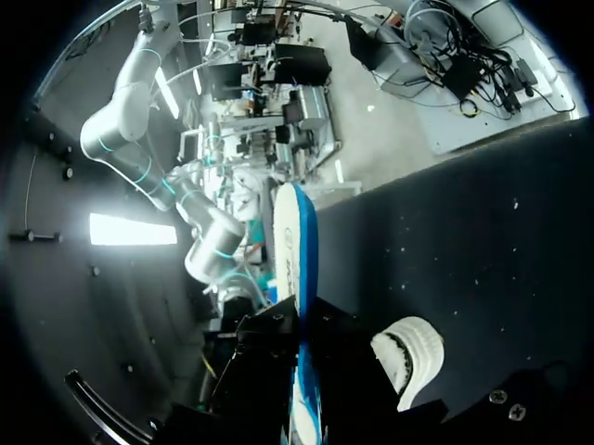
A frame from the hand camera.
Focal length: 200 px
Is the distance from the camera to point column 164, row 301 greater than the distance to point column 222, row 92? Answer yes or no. Yes
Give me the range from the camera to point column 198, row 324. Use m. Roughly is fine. About 4.0 meters
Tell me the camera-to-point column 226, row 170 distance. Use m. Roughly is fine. About 2.0 meters
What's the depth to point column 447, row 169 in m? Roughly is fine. About 0.1 meters
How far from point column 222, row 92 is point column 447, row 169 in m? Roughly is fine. About 2.3 meters
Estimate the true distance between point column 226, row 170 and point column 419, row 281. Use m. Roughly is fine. About 2.2 meters
